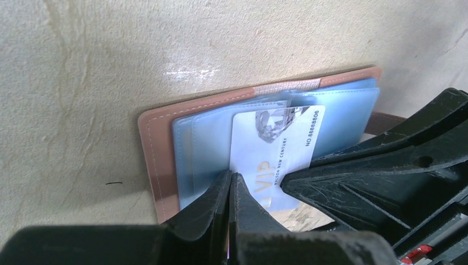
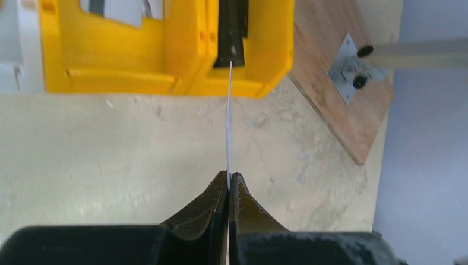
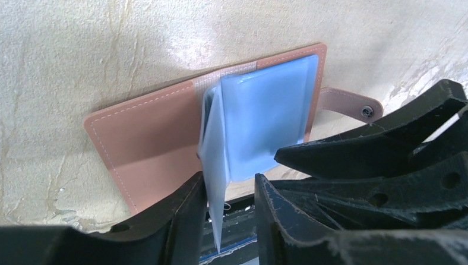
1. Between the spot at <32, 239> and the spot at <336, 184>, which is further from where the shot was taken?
spot at <336, 184>
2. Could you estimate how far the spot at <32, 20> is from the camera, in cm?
10.3
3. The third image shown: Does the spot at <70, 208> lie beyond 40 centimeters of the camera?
No
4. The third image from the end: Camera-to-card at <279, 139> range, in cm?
15.0
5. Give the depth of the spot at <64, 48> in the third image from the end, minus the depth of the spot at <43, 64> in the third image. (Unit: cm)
-2.7
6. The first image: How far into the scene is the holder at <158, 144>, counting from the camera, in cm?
12.2
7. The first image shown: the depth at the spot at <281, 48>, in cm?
12.8
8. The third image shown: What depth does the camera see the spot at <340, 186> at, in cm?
14.5
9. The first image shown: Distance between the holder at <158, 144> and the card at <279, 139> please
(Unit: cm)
6.8
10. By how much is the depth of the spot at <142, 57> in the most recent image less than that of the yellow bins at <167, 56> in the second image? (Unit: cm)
15.1
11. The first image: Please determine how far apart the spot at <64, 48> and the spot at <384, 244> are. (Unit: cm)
10.2
